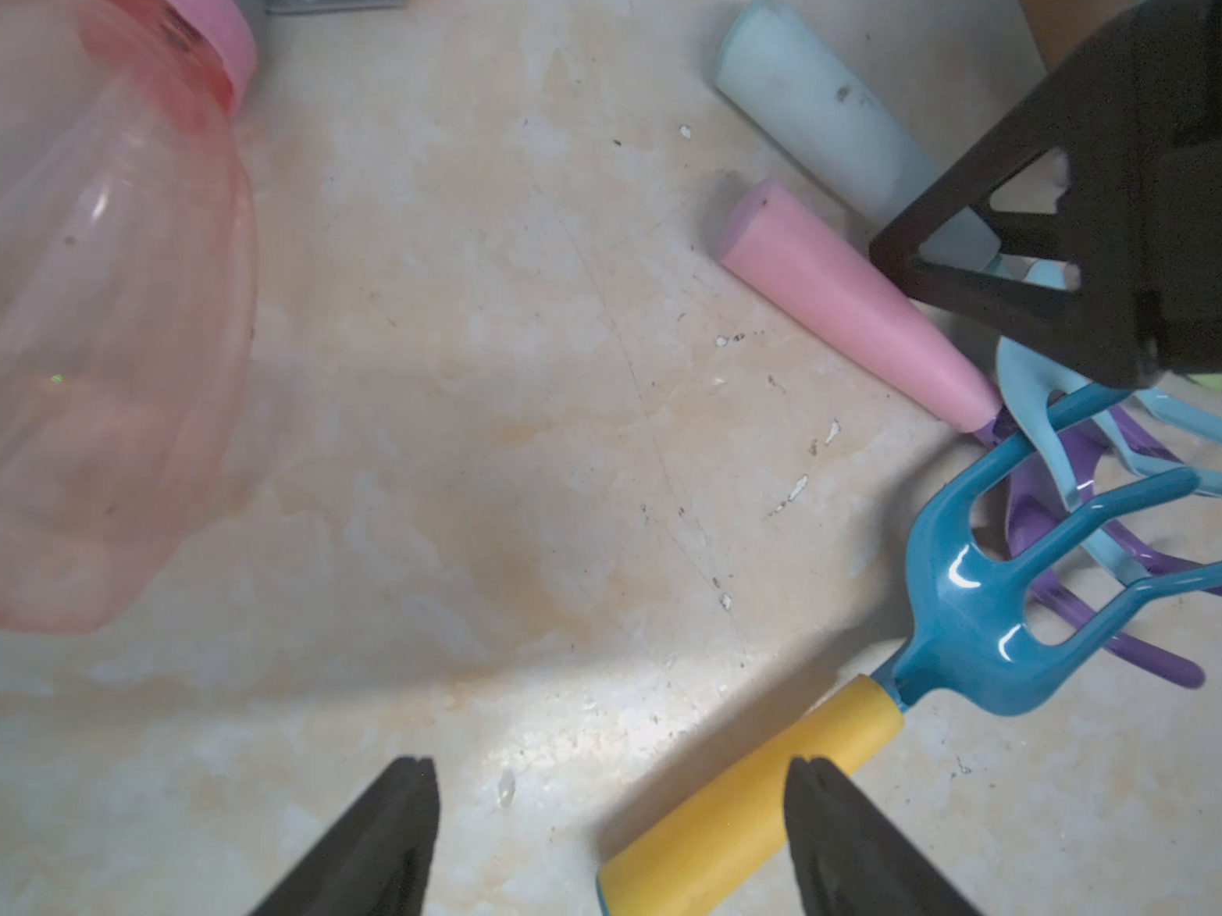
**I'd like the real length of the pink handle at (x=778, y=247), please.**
103 mm.

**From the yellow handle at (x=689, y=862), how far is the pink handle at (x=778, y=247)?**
168 mm.

